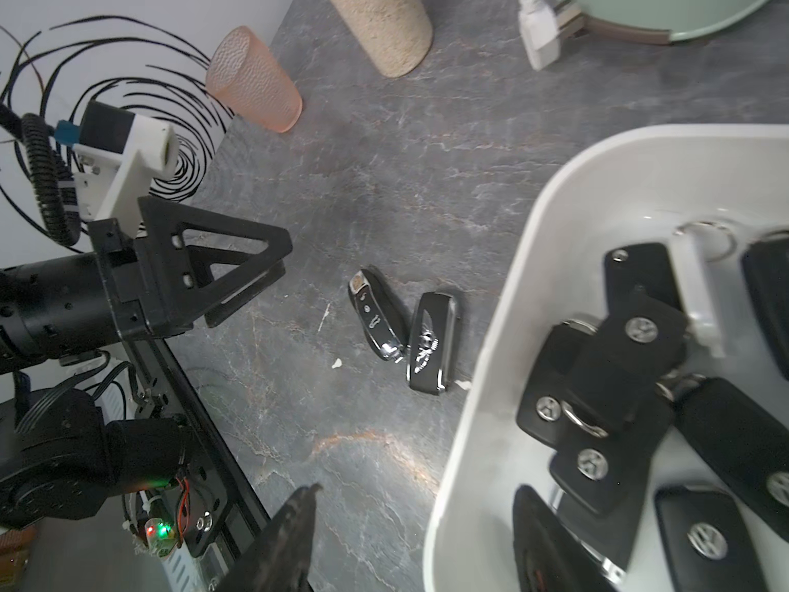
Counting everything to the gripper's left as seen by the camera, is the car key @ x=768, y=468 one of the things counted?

no

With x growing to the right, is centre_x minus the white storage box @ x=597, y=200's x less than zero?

yes

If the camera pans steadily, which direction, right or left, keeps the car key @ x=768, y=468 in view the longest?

right

